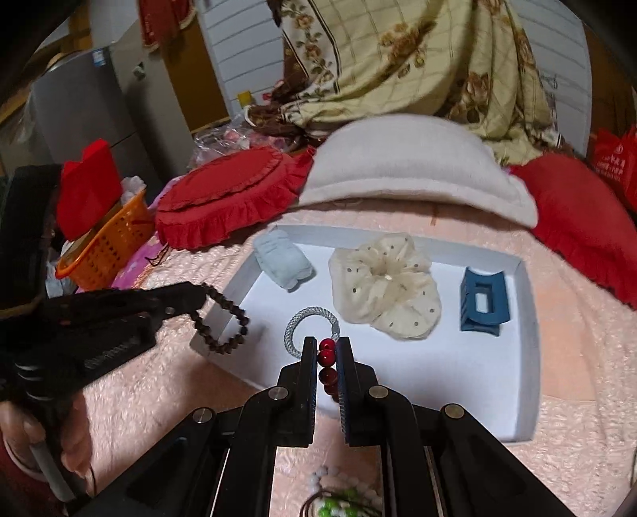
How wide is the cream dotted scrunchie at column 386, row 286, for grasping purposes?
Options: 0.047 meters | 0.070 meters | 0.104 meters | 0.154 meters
0.104 meters
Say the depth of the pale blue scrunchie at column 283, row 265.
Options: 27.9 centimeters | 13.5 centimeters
27.9 centimeters
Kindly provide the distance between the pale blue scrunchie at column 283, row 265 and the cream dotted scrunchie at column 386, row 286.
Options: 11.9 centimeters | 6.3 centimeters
11.9 centimeters
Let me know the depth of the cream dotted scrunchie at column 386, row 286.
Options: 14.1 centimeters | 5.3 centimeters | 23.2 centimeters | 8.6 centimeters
23.2 centimeters
